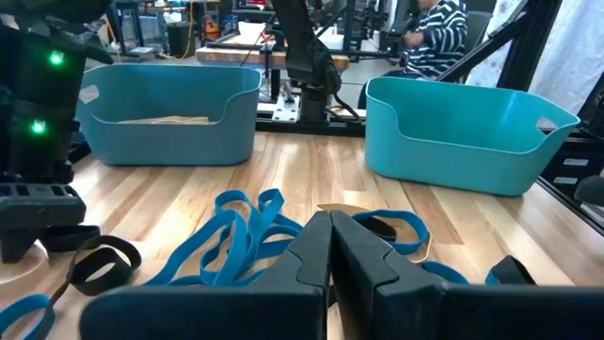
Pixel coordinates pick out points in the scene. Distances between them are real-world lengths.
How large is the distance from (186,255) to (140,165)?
0.225 meters

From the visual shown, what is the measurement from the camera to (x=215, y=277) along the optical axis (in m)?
0.254

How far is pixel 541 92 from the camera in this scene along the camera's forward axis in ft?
8.391

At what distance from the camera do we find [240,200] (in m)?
0.397

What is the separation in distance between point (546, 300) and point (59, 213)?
0.944 ft

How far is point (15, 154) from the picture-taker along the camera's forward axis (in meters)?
0.243

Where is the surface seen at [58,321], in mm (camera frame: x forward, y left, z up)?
(240, 194, -118)

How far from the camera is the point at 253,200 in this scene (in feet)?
1.318

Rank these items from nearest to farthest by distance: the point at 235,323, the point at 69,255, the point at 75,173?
the point at 235,323
the point at 69,255
the point at 75,173

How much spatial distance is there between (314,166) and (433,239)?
21.2cm

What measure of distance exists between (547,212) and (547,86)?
277.1 cm

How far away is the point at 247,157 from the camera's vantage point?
0.489m

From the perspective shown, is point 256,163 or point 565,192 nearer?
point 256,163

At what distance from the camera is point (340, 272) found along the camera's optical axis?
3.39 inches

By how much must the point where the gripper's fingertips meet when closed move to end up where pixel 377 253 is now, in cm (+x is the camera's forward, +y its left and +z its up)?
(-3.7, -0.7, 0.0)

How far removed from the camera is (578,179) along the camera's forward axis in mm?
627

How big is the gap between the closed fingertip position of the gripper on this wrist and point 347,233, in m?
0.025

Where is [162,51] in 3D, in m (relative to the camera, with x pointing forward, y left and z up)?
(5.164, 2.401, 2.061)

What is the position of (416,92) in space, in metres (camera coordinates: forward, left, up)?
(0.556, -0.205, 0.147)

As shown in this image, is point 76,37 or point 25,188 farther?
point 76,37

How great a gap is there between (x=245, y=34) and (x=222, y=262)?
82.76 inches

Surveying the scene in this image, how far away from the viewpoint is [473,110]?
1.789ft

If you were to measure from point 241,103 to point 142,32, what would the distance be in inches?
220.94

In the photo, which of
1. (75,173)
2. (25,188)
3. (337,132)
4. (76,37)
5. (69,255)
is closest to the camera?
(25,188)

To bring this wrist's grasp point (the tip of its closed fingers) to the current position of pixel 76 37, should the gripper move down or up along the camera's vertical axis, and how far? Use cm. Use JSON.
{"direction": "up", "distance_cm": 13.2}

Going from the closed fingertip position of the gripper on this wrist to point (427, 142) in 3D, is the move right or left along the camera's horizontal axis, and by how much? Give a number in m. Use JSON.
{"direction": "right", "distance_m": 0.158}

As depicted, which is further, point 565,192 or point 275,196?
point 565,192
